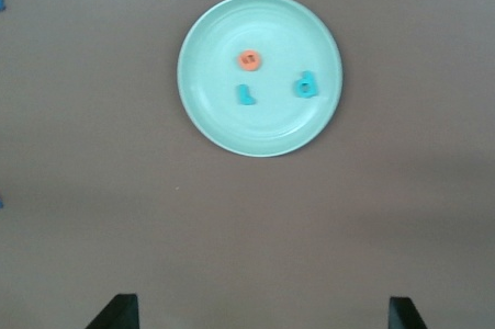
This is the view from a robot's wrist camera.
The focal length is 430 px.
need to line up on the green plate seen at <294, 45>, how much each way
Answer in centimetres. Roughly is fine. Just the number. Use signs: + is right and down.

[1, -15]

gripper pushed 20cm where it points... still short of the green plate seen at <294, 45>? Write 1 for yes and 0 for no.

1

